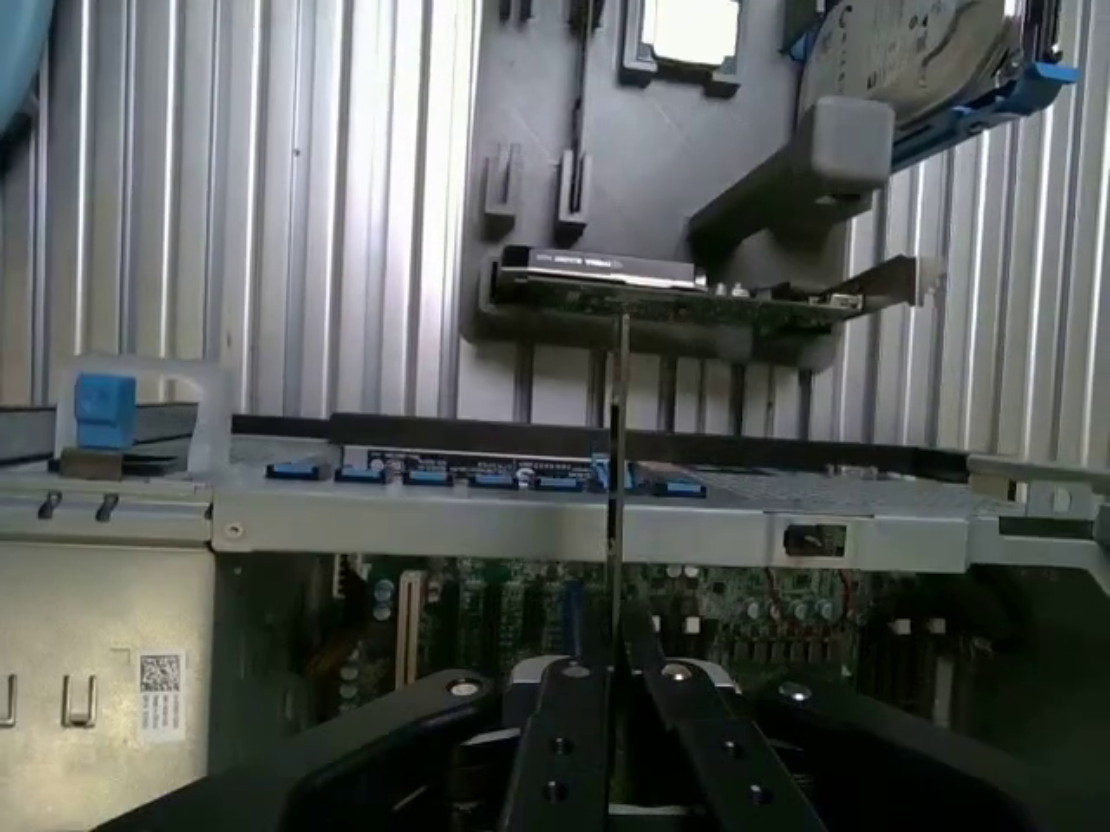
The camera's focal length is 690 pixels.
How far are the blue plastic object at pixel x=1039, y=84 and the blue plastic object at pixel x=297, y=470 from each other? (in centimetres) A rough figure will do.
approximately 27 cm

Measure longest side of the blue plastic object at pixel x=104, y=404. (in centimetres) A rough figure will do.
approximately 2 cm

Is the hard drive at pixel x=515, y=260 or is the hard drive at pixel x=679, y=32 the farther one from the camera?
the hard drive at pixel x=679, y=32

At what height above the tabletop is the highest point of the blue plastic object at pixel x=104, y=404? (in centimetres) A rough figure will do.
approximately 16 cm

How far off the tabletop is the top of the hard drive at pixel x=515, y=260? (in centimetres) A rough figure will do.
approximately 8 cm

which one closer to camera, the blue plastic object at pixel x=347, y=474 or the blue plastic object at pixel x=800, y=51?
the blue plastic object at pixel x=347, y=474

